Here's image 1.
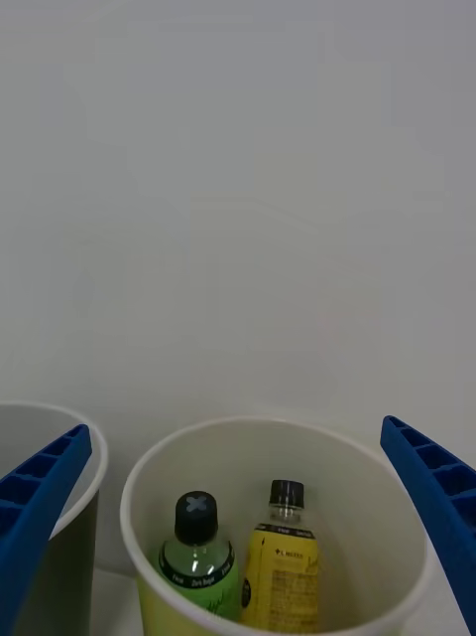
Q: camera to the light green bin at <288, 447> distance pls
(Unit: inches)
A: 13.8 in
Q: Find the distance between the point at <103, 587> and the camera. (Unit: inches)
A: 16.9 in
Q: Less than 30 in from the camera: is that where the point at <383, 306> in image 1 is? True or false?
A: true
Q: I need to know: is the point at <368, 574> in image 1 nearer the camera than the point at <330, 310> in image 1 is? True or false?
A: true
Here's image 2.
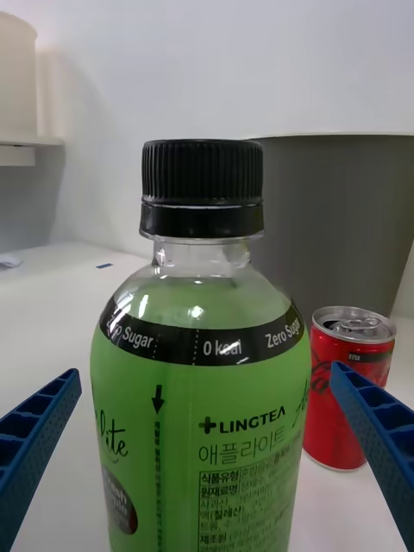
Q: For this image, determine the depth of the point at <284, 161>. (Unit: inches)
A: 11.3 in
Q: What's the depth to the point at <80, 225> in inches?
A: 35.4 in
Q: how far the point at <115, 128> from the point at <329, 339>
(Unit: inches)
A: 27.6 in
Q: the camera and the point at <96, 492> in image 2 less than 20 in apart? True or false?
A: true
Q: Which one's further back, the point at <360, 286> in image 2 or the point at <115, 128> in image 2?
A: the point at <115, 128> in image 2
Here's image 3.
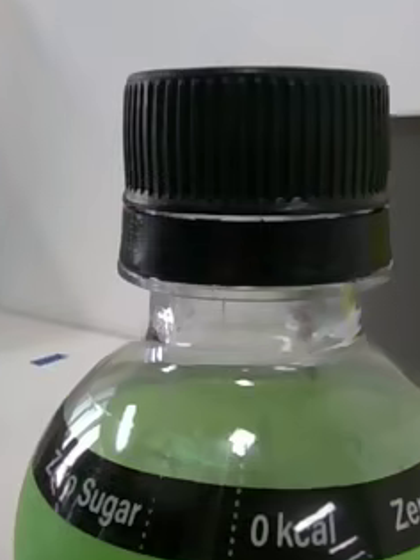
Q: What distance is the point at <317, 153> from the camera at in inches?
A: 3.5 in
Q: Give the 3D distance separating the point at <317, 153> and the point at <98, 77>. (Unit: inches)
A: 28.0 in
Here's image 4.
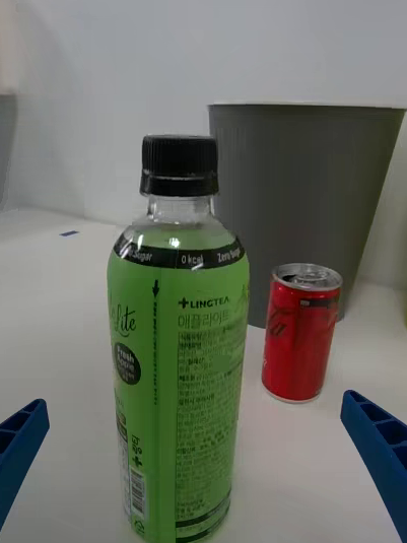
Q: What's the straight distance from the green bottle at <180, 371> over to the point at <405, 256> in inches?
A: 18.7 in
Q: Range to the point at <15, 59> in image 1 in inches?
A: 13.7 in
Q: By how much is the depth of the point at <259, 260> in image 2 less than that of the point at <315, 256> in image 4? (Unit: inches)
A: 2.3 in
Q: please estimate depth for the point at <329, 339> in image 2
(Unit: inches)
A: 8.3 in
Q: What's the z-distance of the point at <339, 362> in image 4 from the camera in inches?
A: 14.9 in
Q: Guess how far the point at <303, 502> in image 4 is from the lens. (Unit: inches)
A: 9.3 in
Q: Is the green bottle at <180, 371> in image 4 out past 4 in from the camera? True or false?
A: true
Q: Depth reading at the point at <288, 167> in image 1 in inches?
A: 12.8 in
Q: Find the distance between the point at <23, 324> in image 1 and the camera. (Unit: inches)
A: 15.7 in
